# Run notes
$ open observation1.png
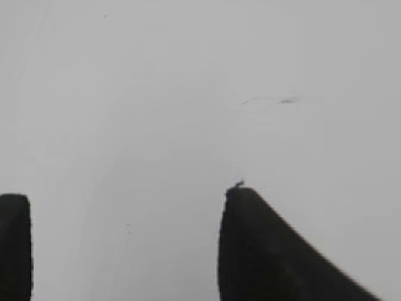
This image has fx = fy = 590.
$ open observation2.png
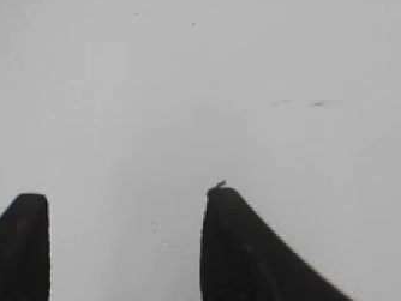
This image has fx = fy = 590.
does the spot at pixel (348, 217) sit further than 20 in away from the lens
no
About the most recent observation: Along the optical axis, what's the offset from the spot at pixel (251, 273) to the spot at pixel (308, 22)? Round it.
14 in
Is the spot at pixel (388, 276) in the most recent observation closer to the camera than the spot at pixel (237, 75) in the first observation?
yes
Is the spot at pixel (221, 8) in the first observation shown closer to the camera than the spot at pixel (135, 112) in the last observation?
no
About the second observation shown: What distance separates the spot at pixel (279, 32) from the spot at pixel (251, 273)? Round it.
14 in
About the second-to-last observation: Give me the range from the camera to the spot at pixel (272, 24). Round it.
17 in
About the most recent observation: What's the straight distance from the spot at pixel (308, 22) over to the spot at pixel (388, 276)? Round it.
7 in
